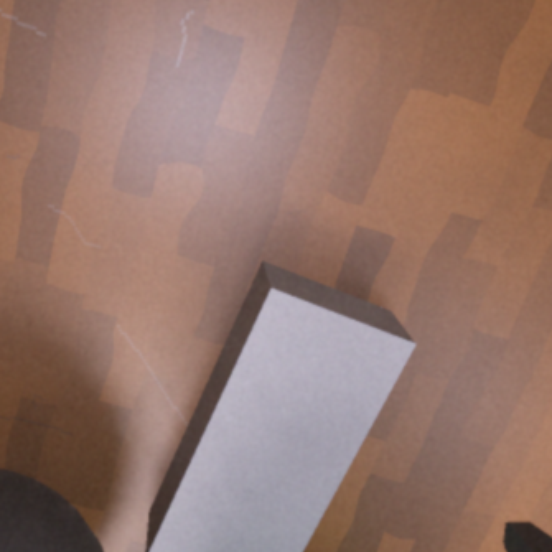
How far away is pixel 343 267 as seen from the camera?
0.542ft

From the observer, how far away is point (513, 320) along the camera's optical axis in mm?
174

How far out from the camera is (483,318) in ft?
0.568

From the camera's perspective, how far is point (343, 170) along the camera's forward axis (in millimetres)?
158

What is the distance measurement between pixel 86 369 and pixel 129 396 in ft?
0.040

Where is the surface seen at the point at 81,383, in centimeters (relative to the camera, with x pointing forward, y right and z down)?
(16.7, -4.7, 2.6)

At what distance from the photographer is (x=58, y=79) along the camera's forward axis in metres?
0.145

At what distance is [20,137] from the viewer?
14.7 cm

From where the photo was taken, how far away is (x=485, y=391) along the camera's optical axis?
0.179 meters

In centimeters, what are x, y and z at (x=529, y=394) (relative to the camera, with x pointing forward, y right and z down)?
(18.1, 6.2, 2.9)

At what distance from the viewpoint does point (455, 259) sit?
6.60 inches

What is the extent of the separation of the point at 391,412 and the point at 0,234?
102 mm
